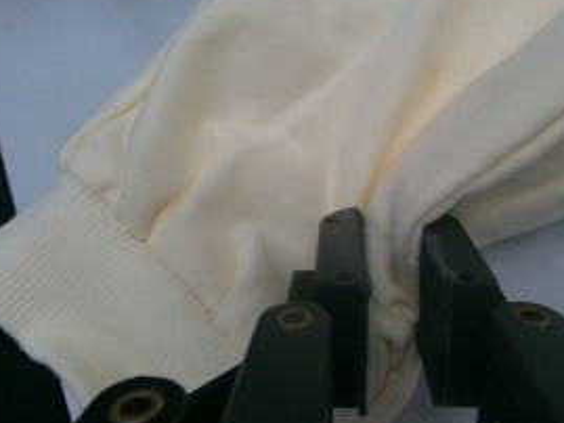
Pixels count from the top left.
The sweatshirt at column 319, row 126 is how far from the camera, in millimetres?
118 millimetres
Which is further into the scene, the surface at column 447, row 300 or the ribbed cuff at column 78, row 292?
the ribbed cuff at column 78, row 292
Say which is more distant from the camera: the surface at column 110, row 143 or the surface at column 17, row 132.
the surface at column 17, row 132
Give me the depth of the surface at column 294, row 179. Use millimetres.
115 millimetres
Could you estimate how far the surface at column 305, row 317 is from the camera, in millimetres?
72 millimetres
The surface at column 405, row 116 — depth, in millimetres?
105 millimetres
